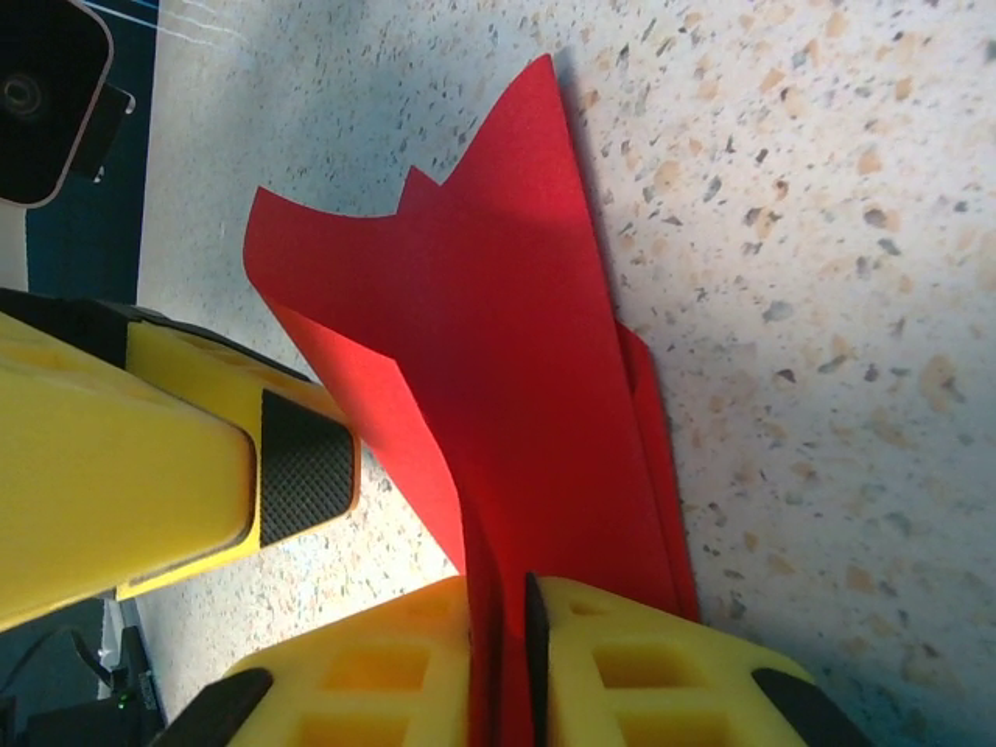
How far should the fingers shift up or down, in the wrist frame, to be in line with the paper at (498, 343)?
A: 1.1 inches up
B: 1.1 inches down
A
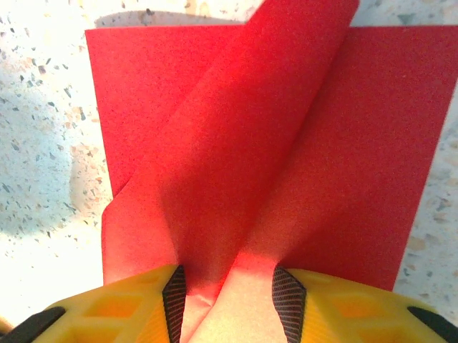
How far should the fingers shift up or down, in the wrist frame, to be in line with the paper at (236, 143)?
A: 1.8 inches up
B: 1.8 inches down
A
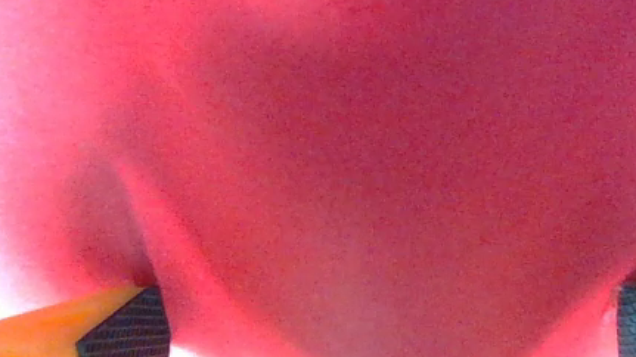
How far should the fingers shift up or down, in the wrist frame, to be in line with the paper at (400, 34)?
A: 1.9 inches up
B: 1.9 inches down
A
